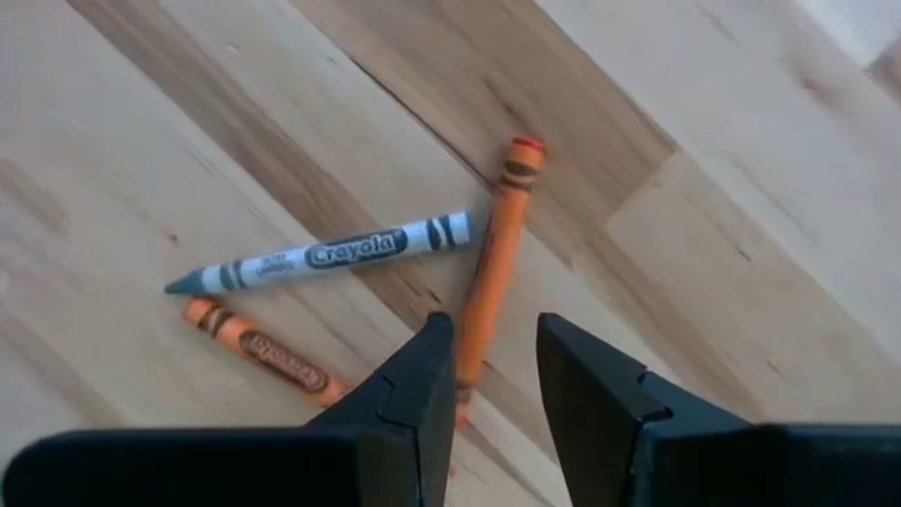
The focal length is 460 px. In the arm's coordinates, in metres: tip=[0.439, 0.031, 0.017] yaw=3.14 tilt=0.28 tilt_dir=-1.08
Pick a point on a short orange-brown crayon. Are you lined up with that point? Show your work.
Short orange-brown crayon: at (261, 347)
Where the gripper would land: (505, 312)
Offset right in the picture ≈ -0.070 m
Offset up in the picture ≈ -0.011 m
Picture right, in the arm's axes = (cos(yaw), sin(yaw)) = (cos(3.14), sin(3.14)) = (-1.000, 0.002)
Picture up, in the arm's axes = (-sin(yaw), cos(yaw)) = (-0.002, -1.000)
Move = offset right × picture right + offset up × picture up = -0.070 × (-1.000, 0.002) + (-0.011) × (-0.002, -1.000) = (0.070, 0.011) m
Target = tip + move = (0.439, 0.031) + (0.070, 0.011) = (0.509, 0.042) m
Distance to move = √(0.070² + 0.011²) = 0.071 m
Lined up (within 0.02 m)? 0.071 ≥ 0.02, so no
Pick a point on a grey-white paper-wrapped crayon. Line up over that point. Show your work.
Grey-white paper-wrapped crayon: at (331, 254)
Where the gripper would land: (505, 312)
Offset right in the picture ≈ -0.047 m
Offset up in the picture ≈ 0.017 m
Picture right, in the arm's axes = (cos(yaw), sin(yaw)) = (cos(3.14), sin(3.14)) = (-1.000, 0.002)
Picture up, in the arm's axes = (-sin(yaw), cos(yaw)) = (-0.002, -1.000)
Move = offset right × picture right + offset up × picture up = -0.047 × (-1.000, 0.002) + 0.017 × (-0.002, -1.000) = (0.047, -0.017) m
Target = tip + move = (0.439, 0.031) + (0.047, -0.017) = (0.486, 0.014) m
Distance to move = √(0.047² + (-0.017)²) = 0.050 m
Lined up already (within 0.02 m)? 0.050 ≥ 0.02, so no
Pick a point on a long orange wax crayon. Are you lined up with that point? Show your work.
Long orange wax crayon: at (496, 254)
Where the gripper would land: (505, 312)
Offset right in the picture ≈ -0.002 m
Offset up in the picture ≈ 0.017 m
Picture right, in the arm's axes = (cos(yaw), sin(yaw)) = (cos(3.14), sin(3.14)) = (-1.000, 0.002)
Picture up, in the arm's axes = (-sin(yaw), cos(yaw)) = (-0.002, -1.000)
Move = offset right × picture right + offset up × picture up = -0.002 × (-1.000, 0.002) + 0.017 × (-0.002, -1.000) = (0.002, -0.017) m
Target = tip + move = (0.439, 0.031) + (0.002, -0.017) = (0.441, 0.014) m
Distance to move = √(0.002² + (-0.017)²) = 0.017 m
Lined up (within 0.02 m)? 0.017 < 0.02, so yes
